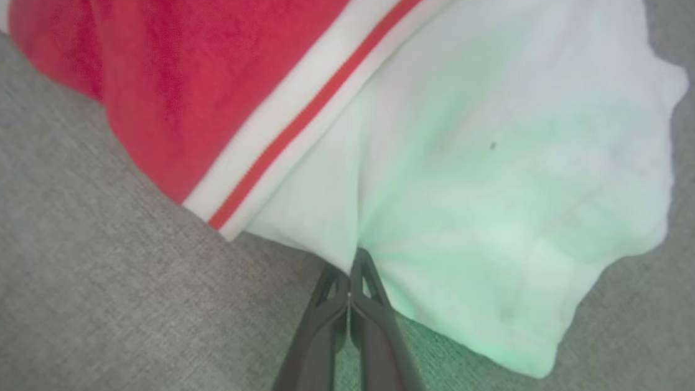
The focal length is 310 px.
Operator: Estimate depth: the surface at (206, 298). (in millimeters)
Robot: Around 95 mm
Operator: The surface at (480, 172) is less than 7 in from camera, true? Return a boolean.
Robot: True
